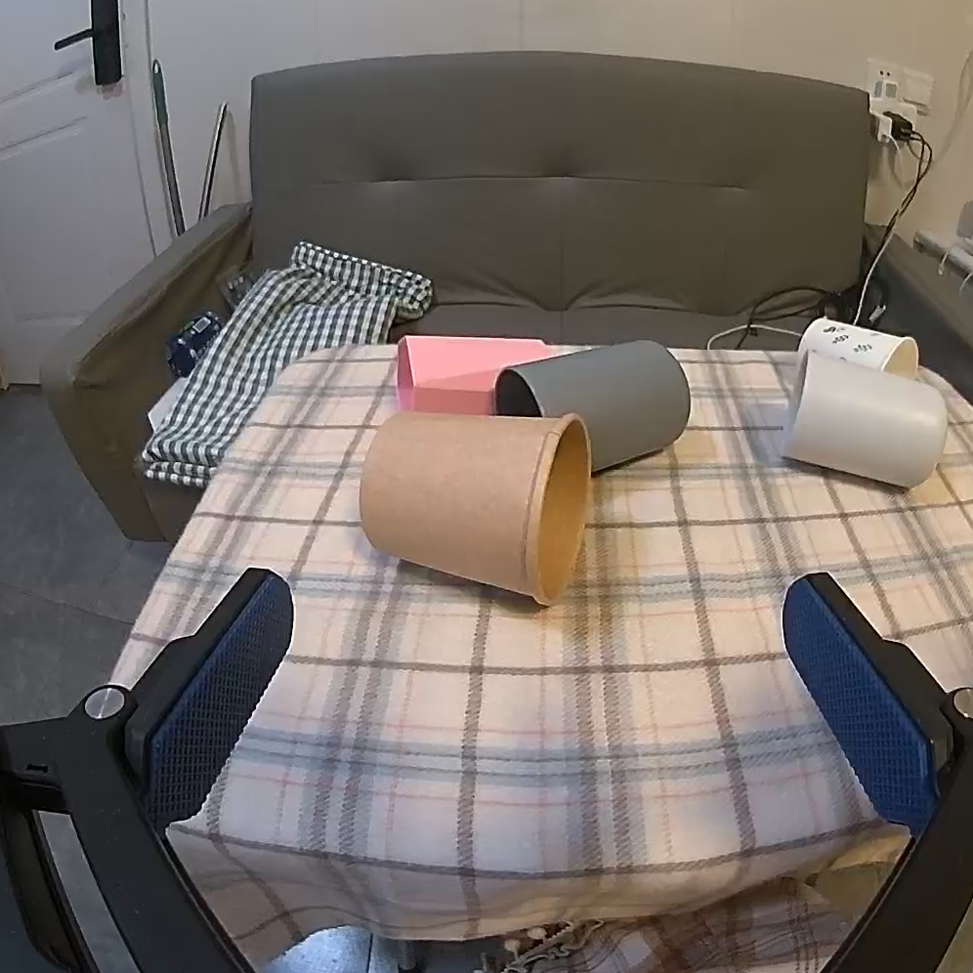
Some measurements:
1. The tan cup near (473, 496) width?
7.1 centimeters
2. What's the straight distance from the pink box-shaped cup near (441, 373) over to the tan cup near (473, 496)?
13.1 centimeters
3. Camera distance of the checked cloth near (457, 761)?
20.6 centimeters
